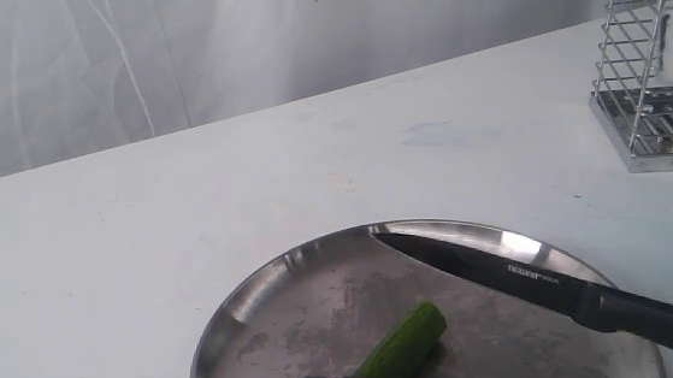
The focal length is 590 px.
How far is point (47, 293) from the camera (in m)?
0.444
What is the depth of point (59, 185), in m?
0.614
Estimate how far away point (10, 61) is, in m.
0.649
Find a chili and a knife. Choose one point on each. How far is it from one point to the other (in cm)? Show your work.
Chili: pixel (402, 352), depth ≈ 32.0 cm
Knife: pixel (520, 275), depth ≈ 32.0 cm
Difference in the image plane ≈ 7.6 cm
Depth difference = 32.0 − 32.0 = 0.0 cm
Total distance = √(difference in the image plane² + depth difference²) = √(7.6² + 0.0²) = 7.6 cm
